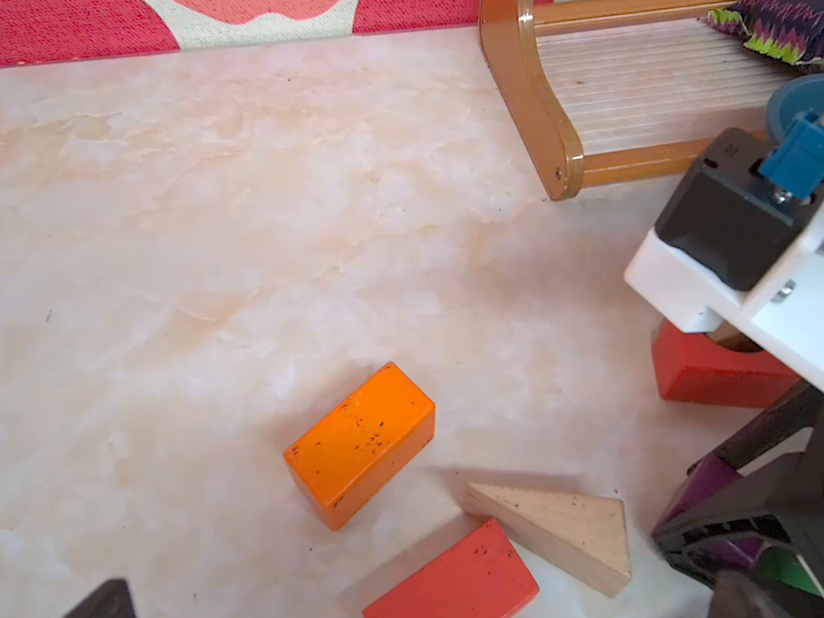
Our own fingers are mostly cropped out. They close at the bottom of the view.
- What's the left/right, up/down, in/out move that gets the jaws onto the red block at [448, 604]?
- Right by 12 millimeters / down by 103 millimeters / forward by 71 millimeters.
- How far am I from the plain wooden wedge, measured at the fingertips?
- 129 millimeters.
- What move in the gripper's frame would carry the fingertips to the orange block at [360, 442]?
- Left by 22 millimeters / down by 69 millimeters / forward by 113 millimeters.
